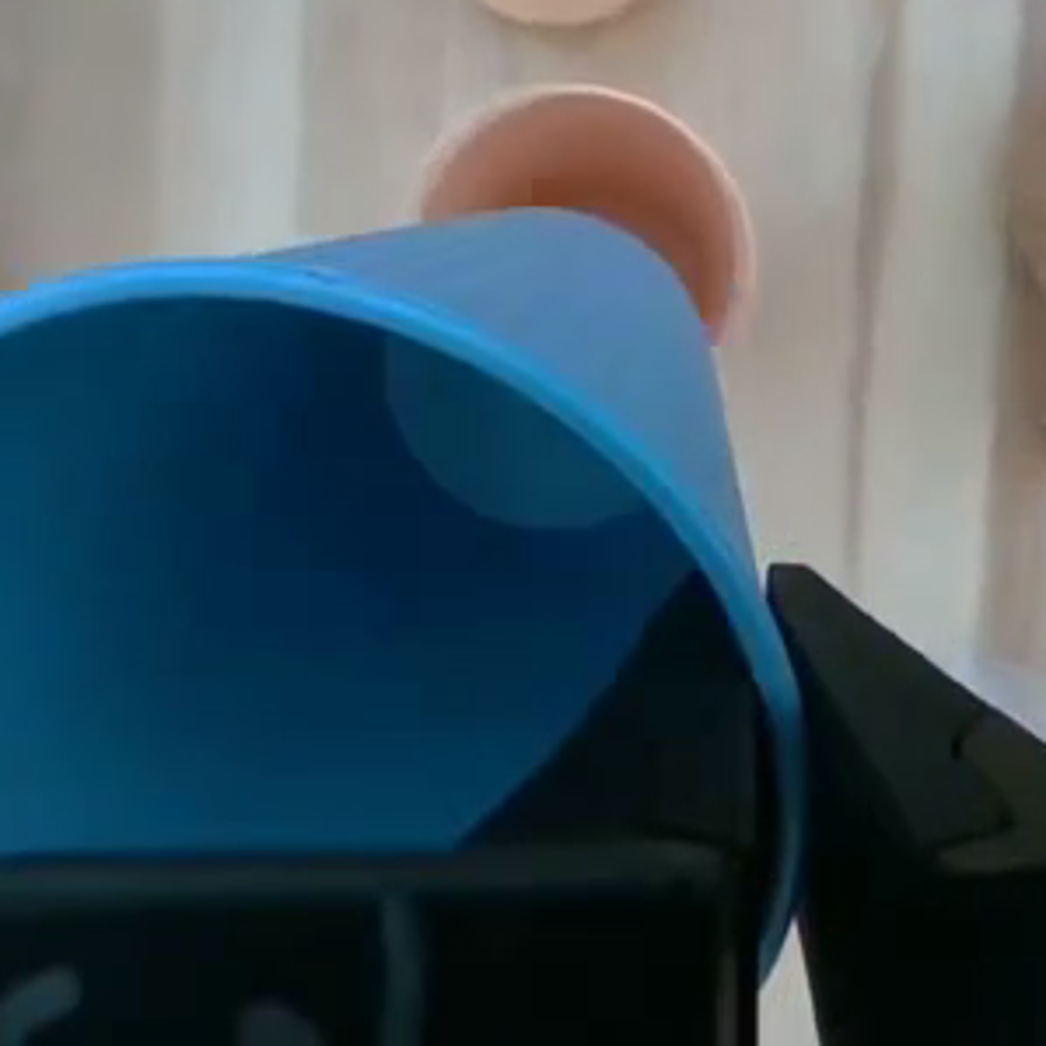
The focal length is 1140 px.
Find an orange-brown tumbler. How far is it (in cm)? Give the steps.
Position in the image: (589, 155)
Endpoints: (463, 130), (754, 251)
Apparent size = sqrt((754 - 463)^2 + (251 - 130)^2) = 315 px
True size ≈ 6.9 cm
Depth = focal length * true size / apparent size = 1140 * 6.9 / 315 = 25.0 cm
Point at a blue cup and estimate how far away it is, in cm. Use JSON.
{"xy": [257, 610], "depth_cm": 14.5}
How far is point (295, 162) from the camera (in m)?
0.372
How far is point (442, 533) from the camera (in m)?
0.180
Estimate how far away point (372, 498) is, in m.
0.173
